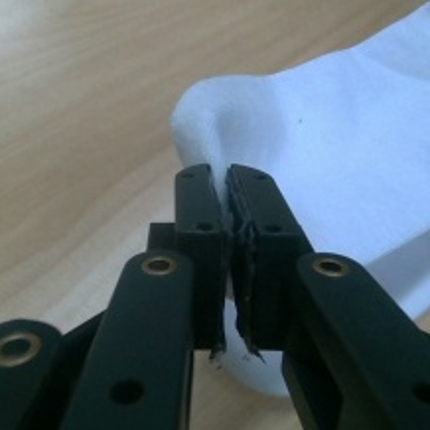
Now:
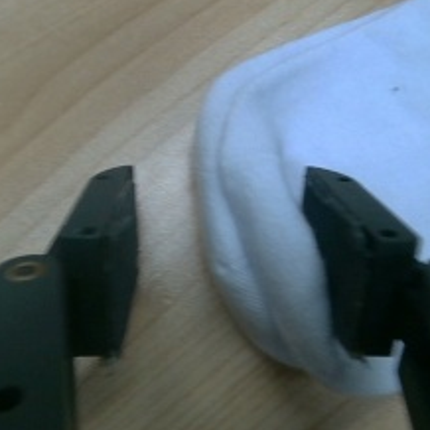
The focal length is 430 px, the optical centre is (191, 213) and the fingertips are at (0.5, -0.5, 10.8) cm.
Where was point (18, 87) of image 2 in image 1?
[71, 208]
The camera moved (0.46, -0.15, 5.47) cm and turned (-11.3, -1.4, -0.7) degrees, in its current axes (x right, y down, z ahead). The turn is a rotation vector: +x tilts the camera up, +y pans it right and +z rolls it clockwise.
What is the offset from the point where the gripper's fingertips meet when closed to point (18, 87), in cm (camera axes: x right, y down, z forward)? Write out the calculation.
In image 1: (71, 208)
Lens distortion: small
With the camera's turn undone = (71, 208) rotated by (11.3, 1.4, 0.7) degrees = (80, 121)
Disparity in x = 80 - 18 = 62 px
Pixels from centre = 80 - 191 = -111 px
Depth = (focal length * move right - pixels from centre * move ahead) / disparity = (430 * 0.46 - (-111) * 5.47) / 62 = (197.8 - (-607.17)) / 62 = 804.97 / 62 = 13.0 cm
Right of the camera = (x - centre x) * depth / focal length = (18 - 191) * 13.0 / 430 = -5.2 cm
Down from the camera = (y - centre y) * depth / focal length = (87 - 213) * 13.0 / 430 = -3.8 cm
Offset = (right, down, depth) - fingertips = (-5.2, -3.8, 13.0) - (0.5, -0.5, 10.8) = (-5.7, -3.3, 2.2) cm
Would the fingertips close on that exact spot? no
